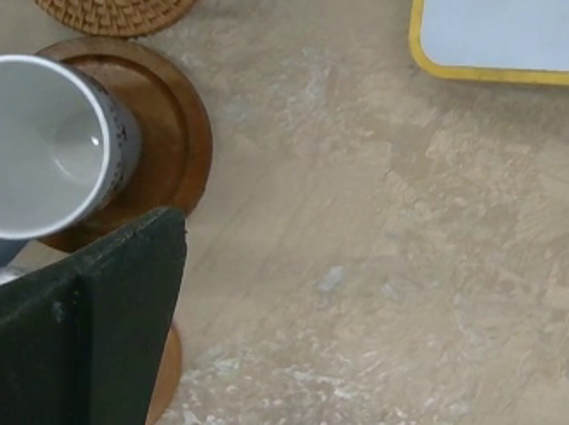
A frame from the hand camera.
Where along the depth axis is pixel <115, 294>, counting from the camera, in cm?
Approx. 12.0 cm.
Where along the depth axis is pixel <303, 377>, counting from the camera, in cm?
Approx. 36.6 cm.
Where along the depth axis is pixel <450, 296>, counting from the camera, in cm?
Approx. 35.7 cm.
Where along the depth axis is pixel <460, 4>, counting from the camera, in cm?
Approx. 30.7 cm.
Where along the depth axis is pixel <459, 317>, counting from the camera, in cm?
Approx. 35.8 cm.
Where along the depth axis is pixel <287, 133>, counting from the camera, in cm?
Approx. 35.6 cm.
